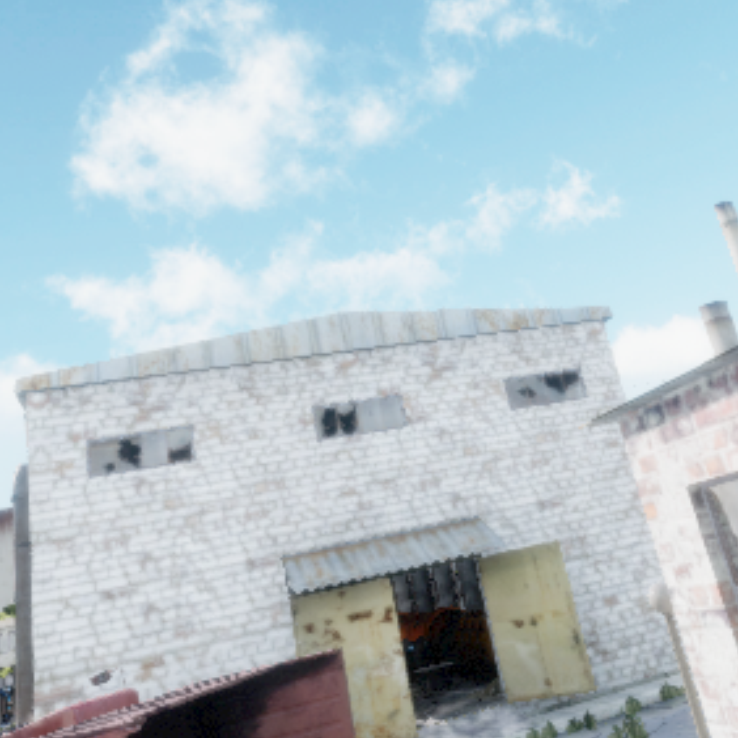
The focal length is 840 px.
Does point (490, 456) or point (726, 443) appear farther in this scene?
point (490, 456)

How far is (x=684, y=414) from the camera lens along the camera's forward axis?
6725mm

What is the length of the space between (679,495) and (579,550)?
20.8 meters

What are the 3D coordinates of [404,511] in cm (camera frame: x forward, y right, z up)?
(2612, 114, -405)

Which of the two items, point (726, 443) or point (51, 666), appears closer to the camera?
point (726, 443)

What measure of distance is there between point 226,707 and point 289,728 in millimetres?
1249

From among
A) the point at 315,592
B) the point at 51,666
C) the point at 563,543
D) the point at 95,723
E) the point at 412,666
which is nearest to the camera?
the point at 95,723

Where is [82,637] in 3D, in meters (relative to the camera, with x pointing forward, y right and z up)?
(23.53, -7.24, -6.60)

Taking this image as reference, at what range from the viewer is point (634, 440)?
751cm

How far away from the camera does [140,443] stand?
3407 centimetres

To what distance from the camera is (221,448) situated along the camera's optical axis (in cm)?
2546

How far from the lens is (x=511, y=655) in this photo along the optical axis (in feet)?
83.0

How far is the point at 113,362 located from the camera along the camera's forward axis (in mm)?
25152

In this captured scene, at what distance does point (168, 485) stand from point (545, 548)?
35.5ft

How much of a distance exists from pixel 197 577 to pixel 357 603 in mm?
4398

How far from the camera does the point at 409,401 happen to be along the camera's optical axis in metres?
27.1

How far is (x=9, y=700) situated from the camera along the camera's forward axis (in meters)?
88.8

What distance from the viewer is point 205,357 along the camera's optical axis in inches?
1014

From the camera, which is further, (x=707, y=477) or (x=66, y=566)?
(x=66, y=566)

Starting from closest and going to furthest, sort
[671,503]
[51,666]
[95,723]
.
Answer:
[671,503] → [95,723] → [51,666]

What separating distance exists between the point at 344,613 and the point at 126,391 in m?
8.77

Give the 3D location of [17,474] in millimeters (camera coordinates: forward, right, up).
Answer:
(30178, -11775, -3293)

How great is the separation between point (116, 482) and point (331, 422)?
12.6 m
